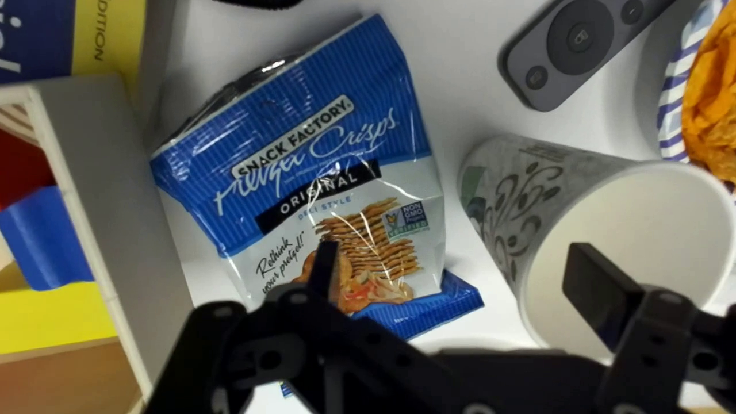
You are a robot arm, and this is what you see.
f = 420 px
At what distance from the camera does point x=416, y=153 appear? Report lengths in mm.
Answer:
Maybe 226 mm.
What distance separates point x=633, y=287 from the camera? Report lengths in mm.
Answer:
The camera is 126 mm from point x=633, y=287.
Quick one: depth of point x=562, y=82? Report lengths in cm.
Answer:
Around 23.7 cm.
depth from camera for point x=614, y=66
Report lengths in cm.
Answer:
24.4 cm, roughly.
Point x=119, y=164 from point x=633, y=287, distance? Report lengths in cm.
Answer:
Just about 17.9 cm.
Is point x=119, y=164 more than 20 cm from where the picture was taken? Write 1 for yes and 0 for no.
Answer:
0
